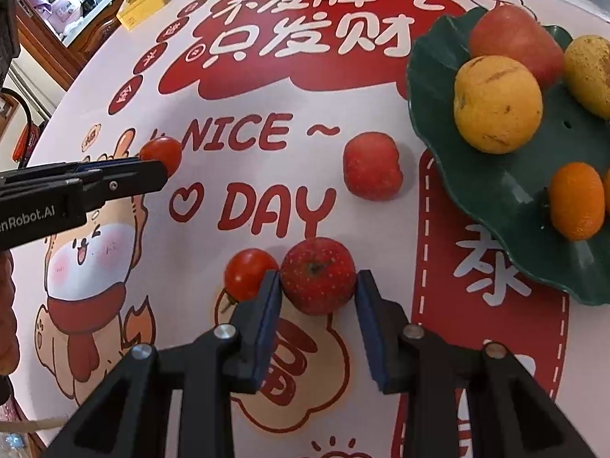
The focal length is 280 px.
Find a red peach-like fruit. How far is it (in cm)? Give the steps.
Pixel: (372, 164)
Edges: (370, 132), (375, 201)
Span in the image = √((375 - 370)² + (201 - 132)²) = 69 px
Actual span ≈ 3.4 cm
Depth = focal length · actual span / span in the image = 280 · 3.4 / 69 = 13.8 cm
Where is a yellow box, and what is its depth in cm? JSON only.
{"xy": [141, 2], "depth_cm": 36.0}
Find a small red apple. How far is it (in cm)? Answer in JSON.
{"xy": [317, 273], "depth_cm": 11.0}
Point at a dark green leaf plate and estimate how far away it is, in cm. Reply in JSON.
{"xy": [492, 182], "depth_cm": 12.5}
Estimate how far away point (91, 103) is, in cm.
29.2
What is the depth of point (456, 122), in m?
0.135
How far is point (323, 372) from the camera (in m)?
0.120
